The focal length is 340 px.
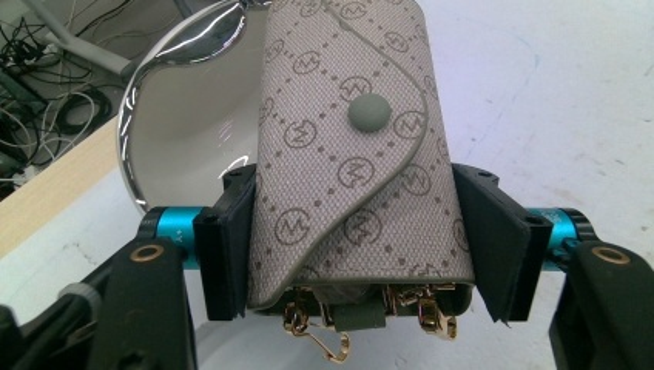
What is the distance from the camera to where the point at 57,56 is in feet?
4.61

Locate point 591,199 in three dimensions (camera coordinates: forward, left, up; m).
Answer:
(0.203, -0.161, -0.009)

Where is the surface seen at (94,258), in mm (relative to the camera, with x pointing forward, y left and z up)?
(221, 155, -49)

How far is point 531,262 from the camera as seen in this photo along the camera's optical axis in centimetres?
6.8

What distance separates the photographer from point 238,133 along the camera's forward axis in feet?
0.62

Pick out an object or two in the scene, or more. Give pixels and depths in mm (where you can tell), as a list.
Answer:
- shiny metal bowl [181,131]: 163 mm
- grey monogrammed fabric pouch [350,145]

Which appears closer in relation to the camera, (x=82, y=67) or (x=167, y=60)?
(x=167, y=60)

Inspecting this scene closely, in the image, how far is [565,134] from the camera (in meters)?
0.23

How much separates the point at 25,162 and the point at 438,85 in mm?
1409

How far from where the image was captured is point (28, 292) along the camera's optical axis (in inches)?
8.53

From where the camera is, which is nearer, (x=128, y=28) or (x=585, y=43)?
(x=585, y=43)

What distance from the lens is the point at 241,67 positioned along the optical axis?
0.555 feet

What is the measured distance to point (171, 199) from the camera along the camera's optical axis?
14.8cm

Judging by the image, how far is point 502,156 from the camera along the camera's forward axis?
0.23 metres

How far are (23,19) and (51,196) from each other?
6.072 feet

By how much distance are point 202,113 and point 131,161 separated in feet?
0.16

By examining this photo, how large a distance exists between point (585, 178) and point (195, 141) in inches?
9.29

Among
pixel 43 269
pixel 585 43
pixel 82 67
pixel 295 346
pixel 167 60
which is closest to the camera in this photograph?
pixel 167 60
